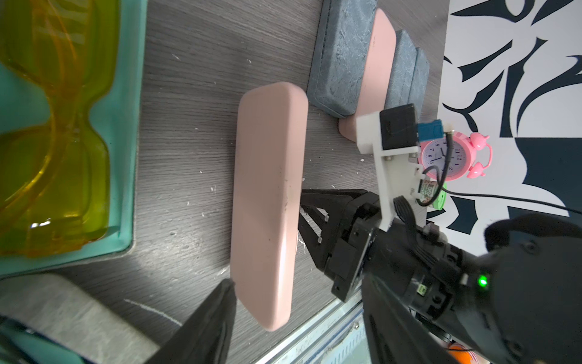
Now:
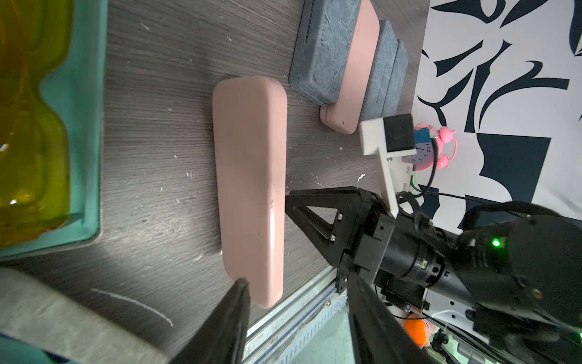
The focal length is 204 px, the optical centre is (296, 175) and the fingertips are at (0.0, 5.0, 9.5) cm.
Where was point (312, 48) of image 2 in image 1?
[328, 63]
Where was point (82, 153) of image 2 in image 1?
[120, 171]
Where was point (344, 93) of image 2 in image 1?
[362, 104]
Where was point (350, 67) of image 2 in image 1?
[368, 78]
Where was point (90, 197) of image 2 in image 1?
[125, 211]
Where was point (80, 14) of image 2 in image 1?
[122, 50]
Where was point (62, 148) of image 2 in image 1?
[104, 167]
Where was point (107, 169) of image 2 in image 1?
[140, 185]
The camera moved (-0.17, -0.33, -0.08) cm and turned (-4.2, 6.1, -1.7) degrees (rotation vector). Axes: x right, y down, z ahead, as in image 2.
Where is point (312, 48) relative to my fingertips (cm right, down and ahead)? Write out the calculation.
Match in image 1: (328, 63)
Lens distortion: small
Corrected for the turn = (328, 63) rotated by (4.2, -6.1, 1.7) degrees = (311, 45)
Disparity in y = 45 − 48 = -3 px, too small to triangulate
Depth ≈ 21.4 cm
Right of the camera ≈ 1.7 cm
Down from the camera ≈ -12.5 cm
Offset = (right, down, depth) − fingertips = (1.7, -12.5, 21.4) − (0.0, 5.0, 9.5) = (1.7, -17.5, 11.9) cm
Between the fingers? no
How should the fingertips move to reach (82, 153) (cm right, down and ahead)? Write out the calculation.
Match in image 1: (120, 171)
Lens distortion: small
Corrected for the turn = (120, 171) rotated by (4.2, -6.1, 1.7) degrees = (77, 149)
Disparity in x = 77 − 82 = -5 px, too small to triangulate
Depth ≈ 11.9 cm
Right of the camera = (x − centre x) × depth / focal length = (82 − 296) × 11.9 / 204 = -12.5 cm
Down from the camera = (y − centre y) × depth / focal length = (153 − 175) × 11.9 / 204 = -1.3 cm
Offset = (right, down, depth) − fingertips = (-12.5, -1.3, 11.9) − (0.0, 5.0, 9.5) = (-12.5, -6.3, 2.4) cm
Between the fingers? no
